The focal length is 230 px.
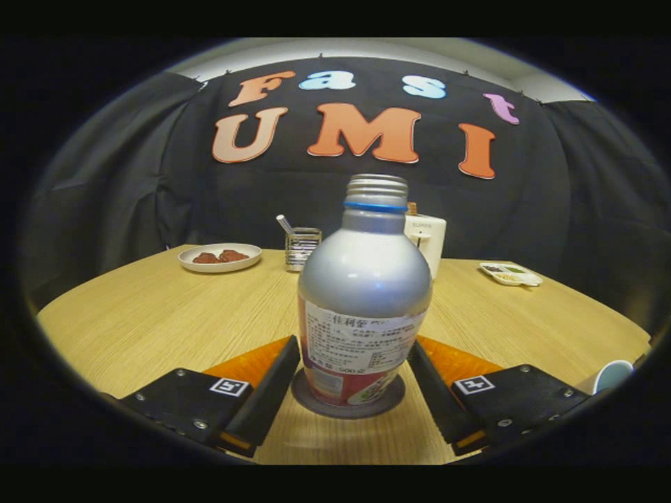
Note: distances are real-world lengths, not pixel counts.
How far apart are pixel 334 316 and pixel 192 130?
1.198 meters

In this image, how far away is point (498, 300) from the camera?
1.136 feet

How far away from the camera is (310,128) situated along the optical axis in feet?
2.342

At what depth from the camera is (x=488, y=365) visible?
8.5 cm

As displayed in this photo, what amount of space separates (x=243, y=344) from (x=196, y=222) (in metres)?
0.877

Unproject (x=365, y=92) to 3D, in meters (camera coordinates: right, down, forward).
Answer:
(0.101, -0.693, 0.657)

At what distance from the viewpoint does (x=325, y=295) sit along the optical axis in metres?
0.096

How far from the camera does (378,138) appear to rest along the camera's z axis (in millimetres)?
687

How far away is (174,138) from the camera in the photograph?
0.763 meters

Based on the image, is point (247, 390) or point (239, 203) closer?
point (247, 390)

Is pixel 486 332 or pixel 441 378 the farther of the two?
pixel 486 332

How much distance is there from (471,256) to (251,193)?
84.4 cm

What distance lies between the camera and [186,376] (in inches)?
2.80

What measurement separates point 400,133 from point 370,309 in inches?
31.04

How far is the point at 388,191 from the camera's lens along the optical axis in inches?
3.85

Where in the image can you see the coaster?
(347, 406)

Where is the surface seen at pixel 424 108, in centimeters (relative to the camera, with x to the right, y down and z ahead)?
(31.5, -60.8, 63.4)

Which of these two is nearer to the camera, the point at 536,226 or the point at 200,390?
the point at 200,390
